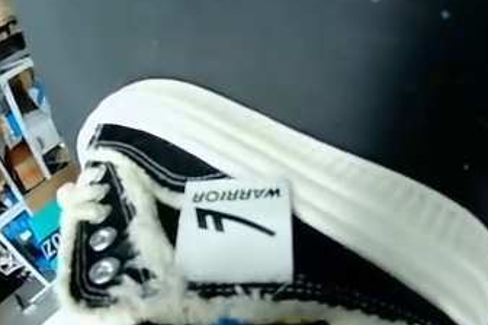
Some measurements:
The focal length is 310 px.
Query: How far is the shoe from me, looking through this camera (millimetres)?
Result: 80
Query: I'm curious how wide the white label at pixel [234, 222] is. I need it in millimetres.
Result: 36
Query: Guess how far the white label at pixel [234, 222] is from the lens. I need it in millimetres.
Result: 96
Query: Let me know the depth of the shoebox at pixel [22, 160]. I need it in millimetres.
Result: 2369
